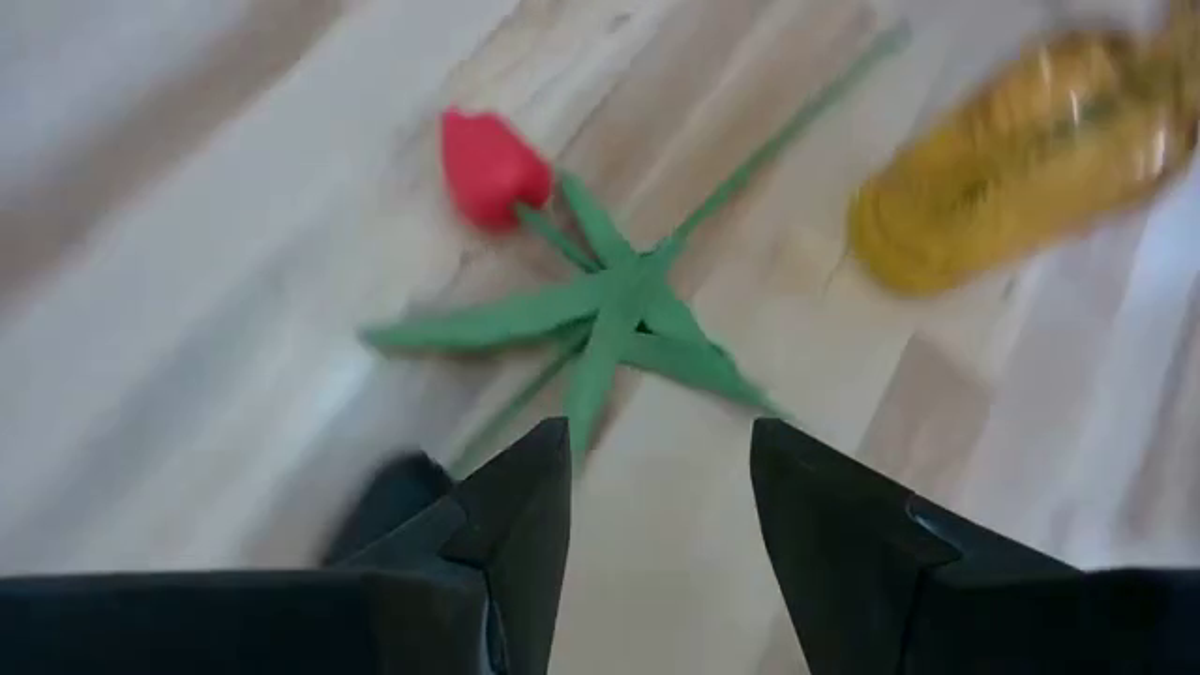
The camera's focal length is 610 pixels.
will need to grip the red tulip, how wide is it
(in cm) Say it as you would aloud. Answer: Four centimetres.
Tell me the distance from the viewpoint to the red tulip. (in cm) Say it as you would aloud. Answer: Twenty centimetres.
